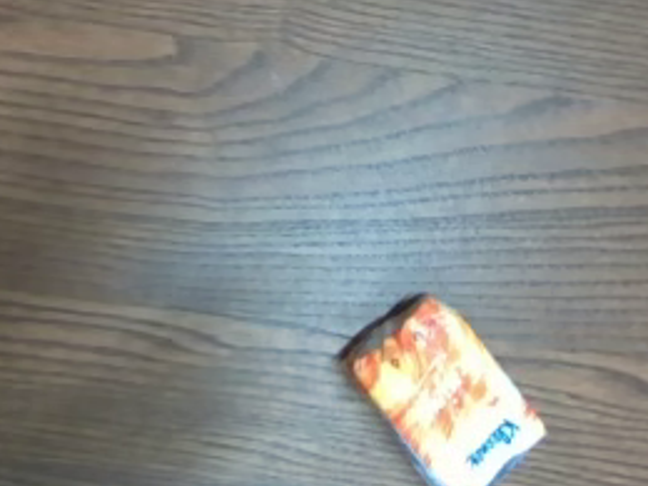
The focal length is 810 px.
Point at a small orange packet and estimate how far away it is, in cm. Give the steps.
Position in the image: (444, 392)
Opposite edges: (384, 320), (502, 475)
Span in pixels = √((502 − 384)² + (475 − 320)²) = 195 px
Physical span ≈ 8.2 cm
Depth = focal length × physical span / span in pixels = 810 × 8.2 / 195 = 34.1 cm
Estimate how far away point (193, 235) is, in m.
0.362
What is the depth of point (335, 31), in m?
0.374
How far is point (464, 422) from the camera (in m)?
0.338
